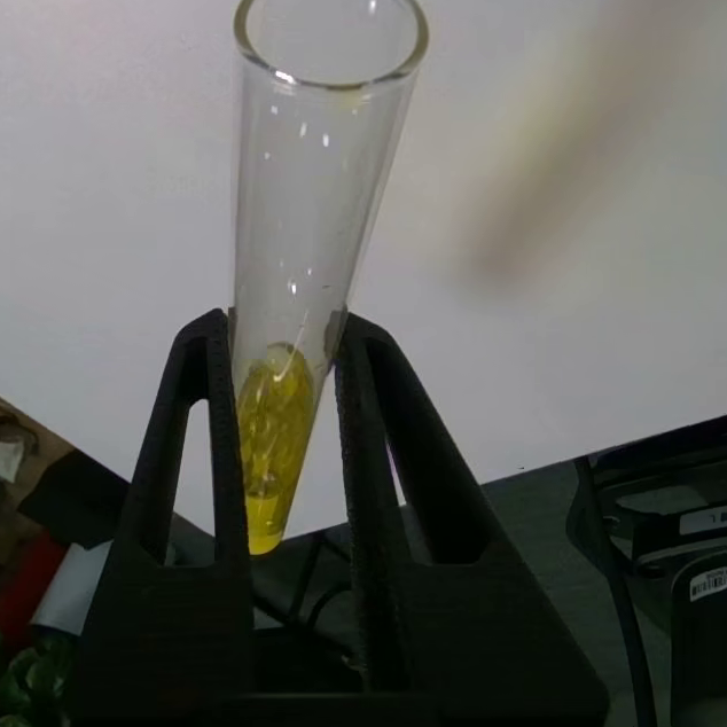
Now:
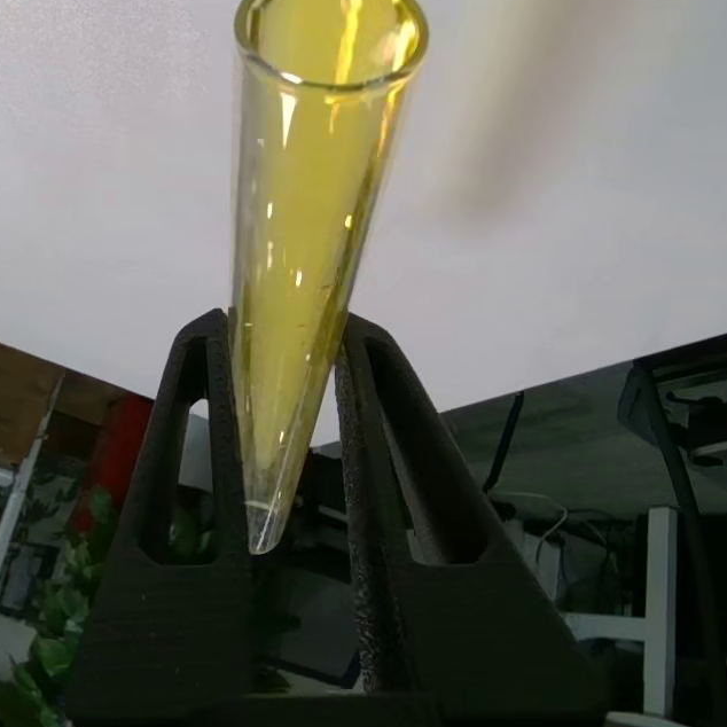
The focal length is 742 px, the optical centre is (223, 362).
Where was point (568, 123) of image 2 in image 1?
[571, 173]
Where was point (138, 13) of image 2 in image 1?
[224, 14]
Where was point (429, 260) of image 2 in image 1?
[422, 313]
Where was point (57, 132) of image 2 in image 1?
[111, 128]
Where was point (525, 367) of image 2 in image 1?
[488, 454]
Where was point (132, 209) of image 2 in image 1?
[156, 223]
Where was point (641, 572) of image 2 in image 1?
out of view
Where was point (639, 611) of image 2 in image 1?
out of view
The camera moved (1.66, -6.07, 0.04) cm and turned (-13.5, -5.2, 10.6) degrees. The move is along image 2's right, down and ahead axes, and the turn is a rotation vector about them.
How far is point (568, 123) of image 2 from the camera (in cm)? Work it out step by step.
Same point in image 1: (571, 173)
Lens distortion: small
With the camera's turn undone = (571, 173) rotated by (13.5, 5.2, -10.6) degrees = (635, -125)
Disparity in y = -125 − 123 = -248 px
Pixels from centre = -125 − 362 = -487 px
Depth = (focal length × move down − pixels from centre × move ahead) ÷ disparity = (742 × (-6.07) − (-487) × 0.04) ÷ (-248) = (-4503.94 − (-19.48)) ÷ (-248) = -4484.46 ÷ (-248) = 18.1 cm
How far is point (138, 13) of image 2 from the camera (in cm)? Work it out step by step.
Same point in image 1: (224, 14)
Lens distortion: small
With the camera's turn undone = (224, 14) rotated by (13.5, 5.2, -10.6) degrees = (205, -230)
Disparity in y = -230 − 13 = -243 px
Pixels from centre = -230 − 362 = -592 px
Depth = (focal length × move down − pixels from centre × move ahead) ÷ disparity = (742 × (-6.07) − (-592) × 0.04) ÷ (-243) = (-4503.94 − (-23.68)) ÷ (-243) = -4480.26 ÷ (-243) = 18.4 cm
